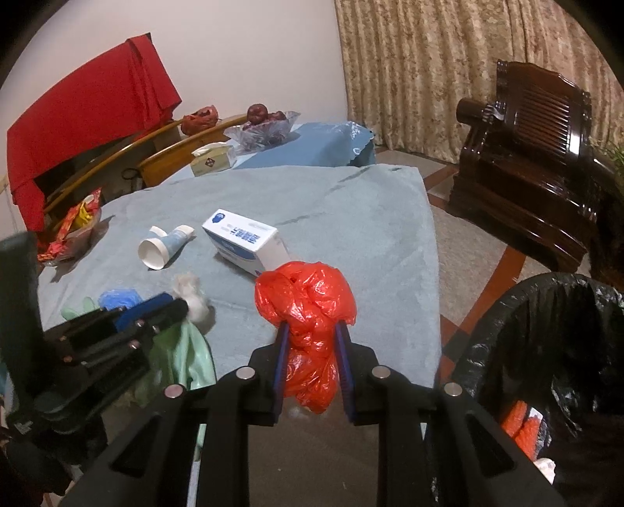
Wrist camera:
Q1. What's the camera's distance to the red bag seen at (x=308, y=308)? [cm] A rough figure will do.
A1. 12 centimetres

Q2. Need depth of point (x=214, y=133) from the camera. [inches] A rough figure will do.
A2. 46 inches

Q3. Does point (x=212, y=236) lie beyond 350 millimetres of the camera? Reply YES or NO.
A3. NO

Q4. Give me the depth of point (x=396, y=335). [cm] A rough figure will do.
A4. 16 centimetres

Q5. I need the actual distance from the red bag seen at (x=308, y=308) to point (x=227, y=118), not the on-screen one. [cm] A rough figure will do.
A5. 181 centimetres

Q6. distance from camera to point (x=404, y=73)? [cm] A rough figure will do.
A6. 144 centimetres

